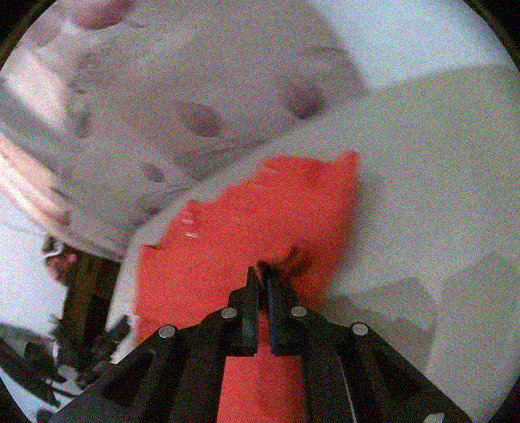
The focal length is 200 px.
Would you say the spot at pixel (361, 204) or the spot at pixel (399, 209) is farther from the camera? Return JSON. {"estimate": "spot at pixel (361, 204)"}
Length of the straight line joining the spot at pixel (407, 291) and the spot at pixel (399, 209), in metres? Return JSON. {"estimate_m": 0.06}
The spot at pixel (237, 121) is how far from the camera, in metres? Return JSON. {"estimate_m": 0.28}
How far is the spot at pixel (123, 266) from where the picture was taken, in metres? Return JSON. {"estimate_m": 0.60}
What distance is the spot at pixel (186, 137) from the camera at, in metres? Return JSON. {"estimate_m": 0.30}
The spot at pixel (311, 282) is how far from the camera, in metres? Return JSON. {"estimate_m": 0.15}
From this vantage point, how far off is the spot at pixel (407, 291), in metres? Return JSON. {"estimate_m": 0.10}
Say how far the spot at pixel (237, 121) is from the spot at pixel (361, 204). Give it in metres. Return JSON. {"estimate_m": 0.23}
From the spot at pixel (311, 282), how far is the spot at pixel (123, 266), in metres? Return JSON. {"estimate_m": 0.72}
